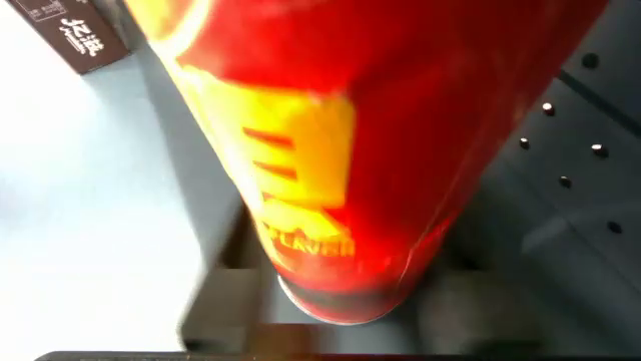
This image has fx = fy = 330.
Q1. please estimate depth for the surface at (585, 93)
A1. I'd say 5.1 in.

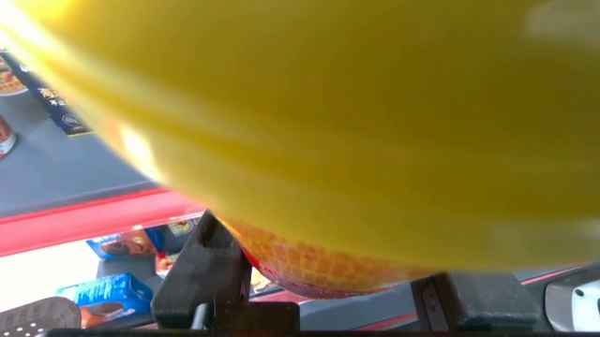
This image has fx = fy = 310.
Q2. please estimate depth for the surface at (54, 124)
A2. I'd say 13.8 in.

